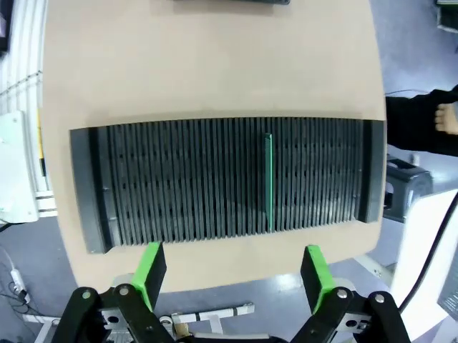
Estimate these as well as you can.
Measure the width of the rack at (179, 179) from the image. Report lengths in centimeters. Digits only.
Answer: 17.6
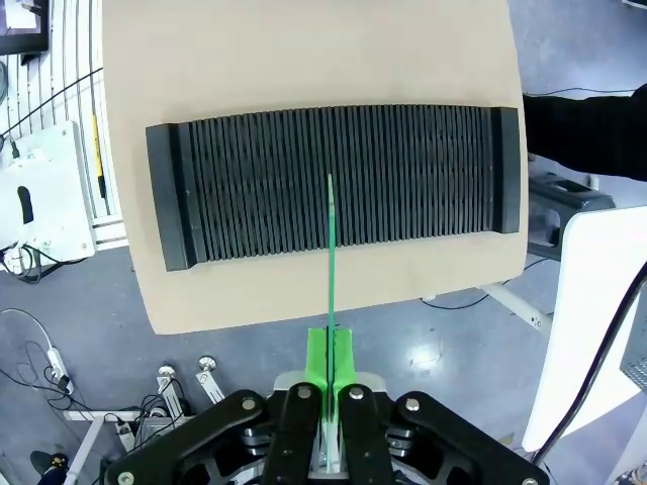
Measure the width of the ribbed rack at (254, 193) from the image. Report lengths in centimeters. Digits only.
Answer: 17.7
